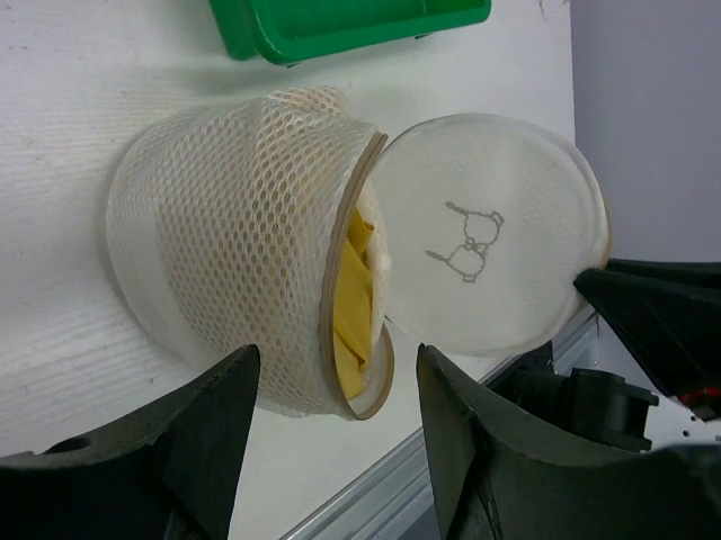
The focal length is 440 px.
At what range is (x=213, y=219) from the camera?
18.7cm

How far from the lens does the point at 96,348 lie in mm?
242

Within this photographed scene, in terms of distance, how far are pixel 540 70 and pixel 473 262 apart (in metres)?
0.423

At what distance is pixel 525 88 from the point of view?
0.553 meters

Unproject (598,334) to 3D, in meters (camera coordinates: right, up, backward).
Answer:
(0.417, -0.111, -0.788)

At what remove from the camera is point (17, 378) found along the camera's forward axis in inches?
8.58

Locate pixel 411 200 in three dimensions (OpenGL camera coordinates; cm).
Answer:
(2.8, 4.7, -28.1)

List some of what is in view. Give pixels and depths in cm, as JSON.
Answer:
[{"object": "small dark emblem", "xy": [468, 242], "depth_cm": 28.2}]

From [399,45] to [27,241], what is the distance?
1.060ft

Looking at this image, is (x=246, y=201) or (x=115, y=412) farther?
(x=115, y=412)

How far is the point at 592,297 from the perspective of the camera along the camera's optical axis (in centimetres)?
25.7

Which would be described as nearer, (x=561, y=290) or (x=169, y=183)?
(x=169, y=183)

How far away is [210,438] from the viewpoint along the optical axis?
94mm

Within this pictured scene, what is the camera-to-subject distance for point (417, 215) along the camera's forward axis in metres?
0.283

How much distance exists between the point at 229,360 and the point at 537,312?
0.212 metres

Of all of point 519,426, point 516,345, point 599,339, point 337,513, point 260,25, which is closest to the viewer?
point 519,426

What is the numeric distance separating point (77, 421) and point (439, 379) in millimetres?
226

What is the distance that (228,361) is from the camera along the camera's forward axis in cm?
12.0
